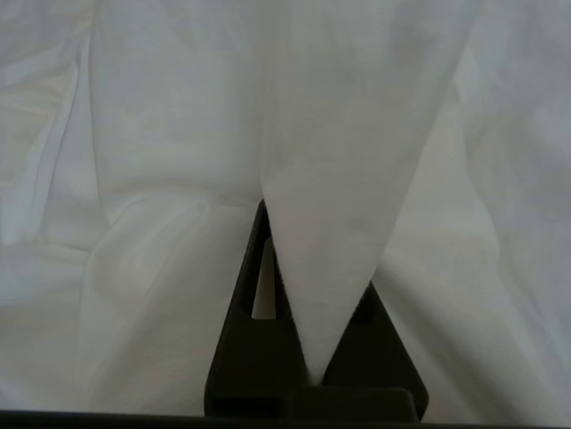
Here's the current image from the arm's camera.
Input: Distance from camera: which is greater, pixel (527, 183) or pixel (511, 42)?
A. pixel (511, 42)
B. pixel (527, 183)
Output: A
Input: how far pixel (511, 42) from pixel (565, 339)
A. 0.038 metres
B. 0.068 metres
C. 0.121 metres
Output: C
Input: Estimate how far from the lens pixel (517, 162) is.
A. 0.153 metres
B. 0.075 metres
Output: A
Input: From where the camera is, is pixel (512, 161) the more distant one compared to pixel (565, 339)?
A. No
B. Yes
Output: B
